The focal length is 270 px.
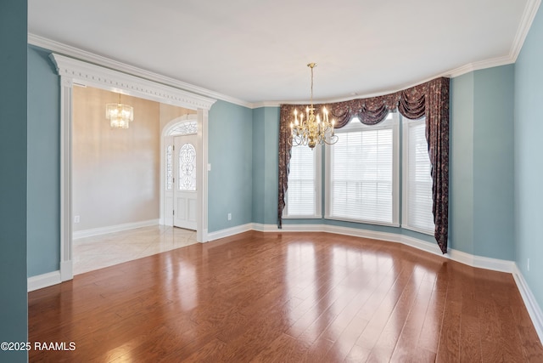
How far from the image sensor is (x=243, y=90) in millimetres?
5012

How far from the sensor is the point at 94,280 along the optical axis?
3348 millimetres

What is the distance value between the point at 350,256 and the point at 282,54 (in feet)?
10.2

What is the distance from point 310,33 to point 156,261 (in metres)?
3.69

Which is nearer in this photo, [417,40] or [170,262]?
[417,40]

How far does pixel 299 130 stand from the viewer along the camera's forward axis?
379 centimetres

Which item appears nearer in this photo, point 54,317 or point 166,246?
point 54,317

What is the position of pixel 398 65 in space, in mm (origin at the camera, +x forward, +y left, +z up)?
(3799, -1784, 1623)

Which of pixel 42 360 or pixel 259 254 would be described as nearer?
pixel 42 360

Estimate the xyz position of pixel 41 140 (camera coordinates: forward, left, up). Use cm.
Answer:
(311, 265, 47)

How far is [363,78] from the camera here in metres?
4.31

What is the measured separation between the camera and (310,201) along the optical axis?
19.4ft

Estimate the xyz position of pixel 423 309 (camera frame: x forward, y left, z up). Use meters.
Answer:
(2.63, -1.48, -1.25)

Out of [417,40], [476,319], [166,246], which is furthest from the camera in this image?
[166,246]

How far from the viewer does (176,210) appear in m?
6.50

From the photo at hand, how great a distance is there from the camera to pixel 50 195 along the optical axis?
3.20 m

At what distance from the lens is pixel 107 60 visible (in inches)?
141

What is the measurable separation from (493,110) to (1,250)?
4934mm

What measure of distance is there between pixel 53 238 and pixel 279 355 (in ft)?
9.88

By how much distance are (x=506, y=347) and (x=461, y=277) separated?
4.69 ft

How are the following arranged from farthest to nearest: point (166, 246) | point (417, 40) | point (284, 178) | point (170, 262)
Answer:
point (284, 178)
point (166, 246)
point (170, 262)
point (417, 40)

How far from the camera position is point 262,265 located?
3867 mm

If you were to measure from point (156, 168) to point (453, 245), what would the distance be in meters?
6.36
